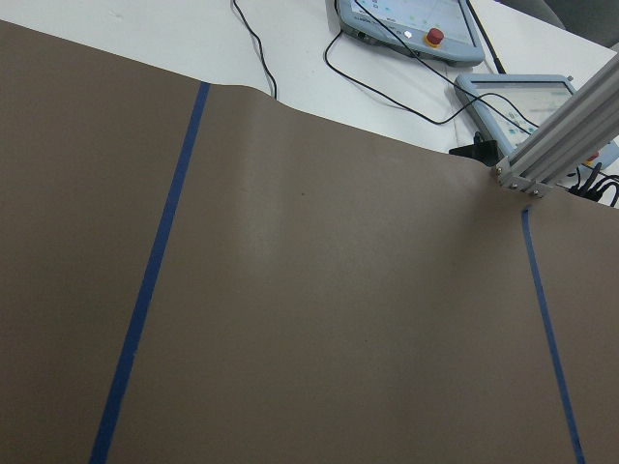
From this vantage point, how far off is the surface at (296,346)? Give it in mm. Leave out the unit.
371
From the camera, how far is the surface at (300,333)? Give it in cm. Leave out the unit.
37.8
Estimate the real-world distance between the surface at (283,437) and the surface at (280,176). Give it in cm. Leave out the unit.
24.3
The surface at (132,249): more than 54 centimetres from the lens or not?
nope
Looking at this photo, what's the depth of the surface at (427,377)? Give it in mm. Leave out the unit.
396
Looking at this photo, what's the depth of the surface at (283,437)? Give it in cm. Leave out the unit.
33.2
